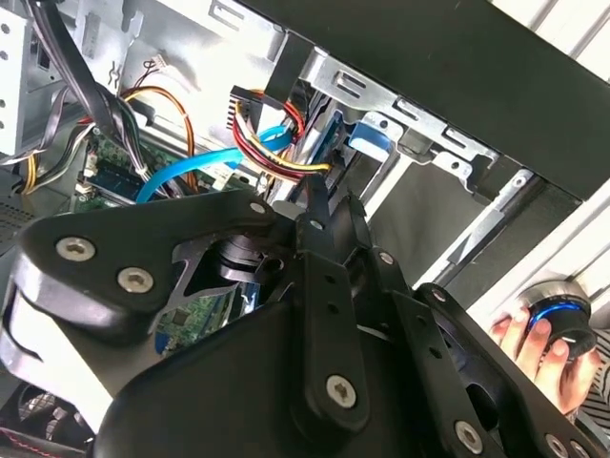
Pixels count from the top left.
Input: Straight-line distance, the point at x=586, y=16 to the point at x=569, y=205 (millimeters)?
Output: ~204 millimeters.
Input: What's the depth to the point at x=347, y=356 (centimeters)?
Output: ~7 centimeters.
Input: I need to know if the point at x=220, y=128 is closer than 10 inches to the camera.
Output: No.
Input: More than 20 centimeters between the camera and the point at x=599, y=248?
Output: Yes.
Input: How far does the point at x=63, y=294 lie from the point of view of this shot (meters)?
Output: ~0.06 meters.
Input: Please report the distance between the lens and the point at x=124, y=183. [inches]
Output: ~13 inches.
